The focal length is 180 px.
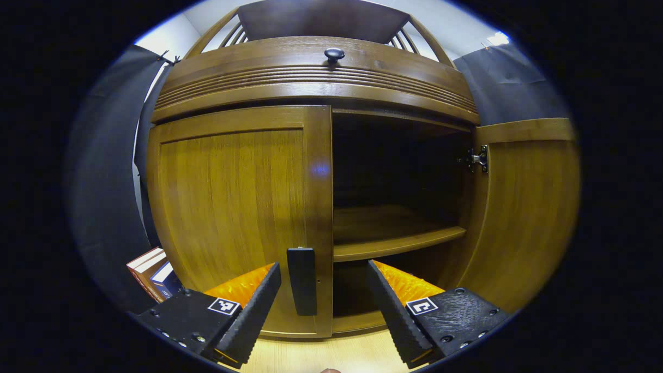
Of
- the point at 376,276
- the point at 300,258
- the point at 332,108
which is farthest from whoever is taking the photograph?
the point at 332,108

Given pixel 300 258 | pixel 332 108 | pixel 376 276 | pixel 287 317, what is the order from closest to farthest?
1. pixel 376 276
2. pixel 300 258
3. pixel 332 108
4. pixel 287 317

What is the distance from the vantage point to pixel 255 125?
171 mm

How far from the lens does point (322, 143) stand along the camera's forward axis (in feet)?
0.620

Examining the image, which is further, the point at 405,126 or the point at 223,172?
the point at 405,126

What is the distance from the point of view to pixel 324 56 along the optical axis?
0.169 meters

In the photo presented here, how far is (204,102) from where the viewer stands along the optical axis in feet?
0.483

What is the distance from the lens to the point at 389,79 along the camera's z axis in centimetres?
18.6

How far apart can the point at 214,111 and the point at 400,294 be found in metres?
0.268

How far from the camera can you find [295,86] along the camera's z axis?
167 mm

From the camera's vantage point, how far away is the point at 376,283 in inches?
4.44

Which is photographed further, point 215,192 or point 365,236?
point 365,236

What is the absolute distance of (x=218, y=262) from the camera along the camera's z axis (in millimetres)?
192

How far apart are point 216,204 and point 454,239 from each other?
0.413 meters

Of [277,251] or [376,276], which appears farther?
[277,251]

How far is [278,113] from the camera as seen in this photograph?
0.173 metres

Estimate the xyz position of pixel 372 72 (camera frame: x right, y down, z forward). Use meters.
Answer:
(0.055, -0.172, 0.182)

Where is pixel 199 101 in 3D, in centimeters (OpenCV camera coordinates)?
(-16.4, -12.2, 14.5)

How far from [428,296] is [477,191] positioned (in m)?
0.258

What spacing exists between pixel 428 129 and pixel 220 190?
33.2 centimetres

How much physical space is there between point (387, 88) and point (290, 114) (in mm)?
135

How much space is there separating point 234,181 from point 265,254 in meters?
0.113

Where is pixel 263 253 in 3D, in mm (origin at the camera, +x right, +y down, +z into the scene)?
(-90, 99, 201)
